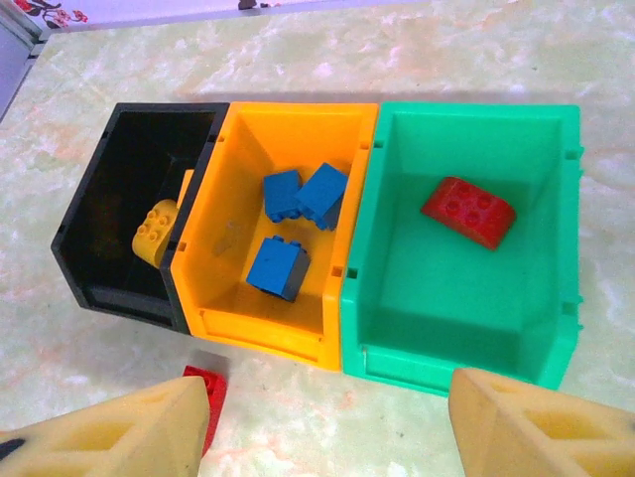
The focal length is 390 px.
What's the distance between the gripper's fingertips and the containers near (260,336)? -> ~18.7 centimetres
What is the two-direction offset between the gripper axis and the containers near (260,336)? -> left 4.4 centimetres / down 10.4 centimetres
